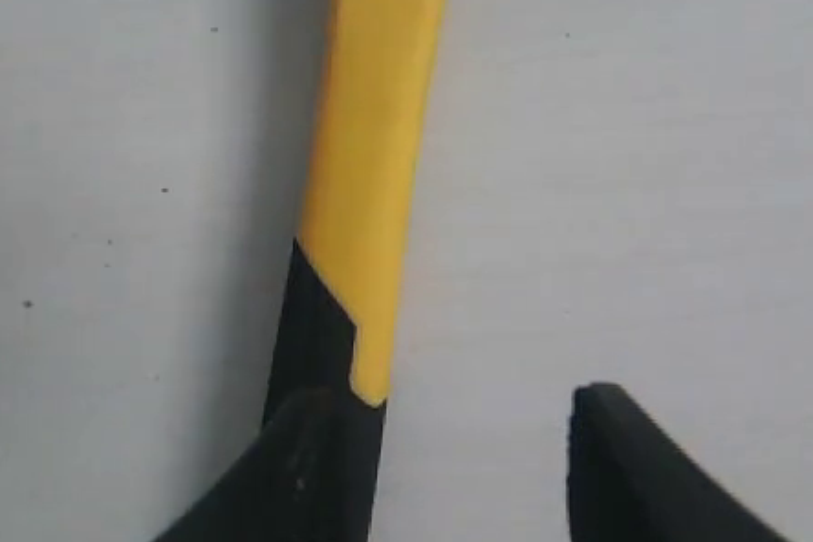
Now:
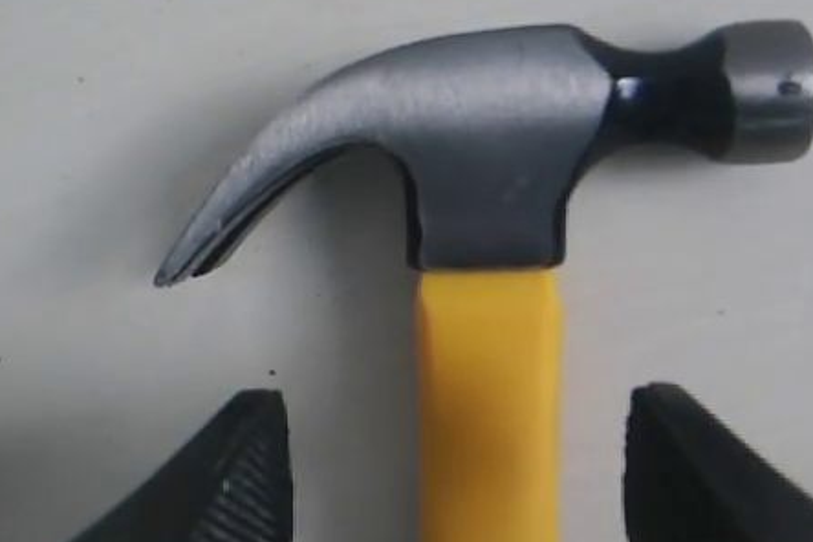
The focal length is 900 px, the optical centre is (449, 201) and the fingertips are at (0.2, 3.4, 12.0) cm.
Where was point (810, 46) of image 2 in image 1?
out of view
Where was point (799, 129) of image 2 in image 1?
out of view
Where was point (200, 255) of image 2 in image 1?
out of view
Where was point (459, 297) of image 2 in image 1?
out of view
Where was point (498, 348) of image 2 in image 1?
[391, 17]
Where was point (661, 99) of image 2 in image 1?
out of view
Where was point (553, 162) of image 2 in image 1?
out of view
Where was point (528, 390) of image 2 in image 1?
[408, 53]
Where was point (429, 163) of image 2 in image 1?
out of view
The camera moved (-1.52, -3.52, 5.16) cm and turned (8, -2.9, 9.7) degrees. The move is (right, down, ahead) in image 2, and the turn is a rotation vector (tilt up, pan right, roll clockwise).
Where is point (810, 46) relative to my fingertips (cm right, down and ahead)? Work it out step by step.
Match in image 1: out of view, so can't triangulate
Depth by eye ≈ 14.2 cm
Right of the camera = (x - centre x) × depth / focal length = (810 - 449) × 14.2 / 900 = 5.7 cm
Down from the camera = (y - centre y) × depth / focal length = (46 - 201) × 14.2 / 900 = -2.4 cm
From the fingertips = (right, down, depth) - fingertips = (5.7, -2.4, 14.2) - (0.2, 3.4, 12.0) = (5.5, -5.8, 2.2) cm
Is that point where the fingertips would close? no
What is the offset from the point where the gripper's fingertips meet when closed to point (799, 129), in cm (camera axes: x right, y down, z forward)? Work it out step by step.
Match in image 1: out of view, so can't triangulate
Depth by eye ≈ 14.1 cm
Right of the camera = (x - centre x) × depth / focal length = (799 - 449) × 14.1 / 900 = 5.5 cm
Down from the camera = (y - centre y) × depth / focal length = (129 - 201) × 14.1 / 900 = -1.1 cm
From the fingertips = (right, down, depth) - fingertips = (5.5, -1.1, 14.1) - (0.2, 3.4, 12.0) = (5.3, -4.5, 2.1) cm
Is that point where the fingertips would close? no
